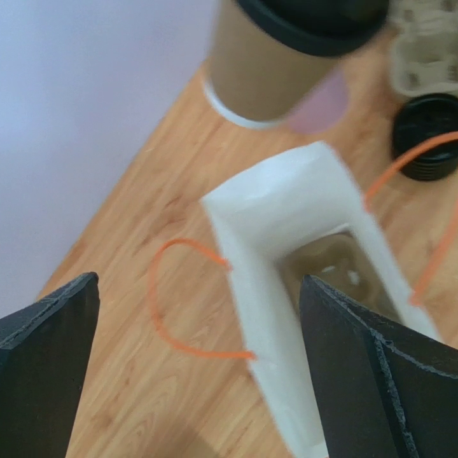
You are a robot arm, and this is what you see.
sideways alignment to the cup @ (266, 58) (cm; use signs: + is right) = +3.1
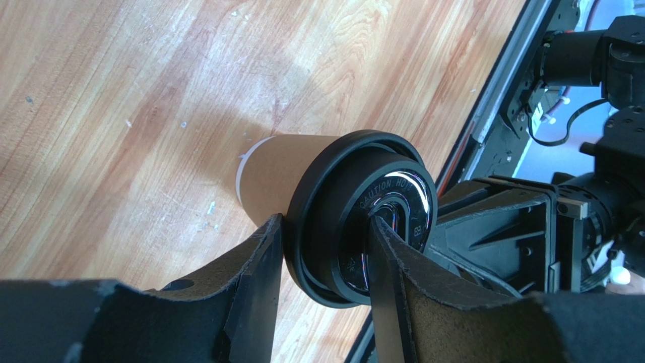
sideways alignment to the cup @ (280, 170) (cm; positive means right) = -2.2
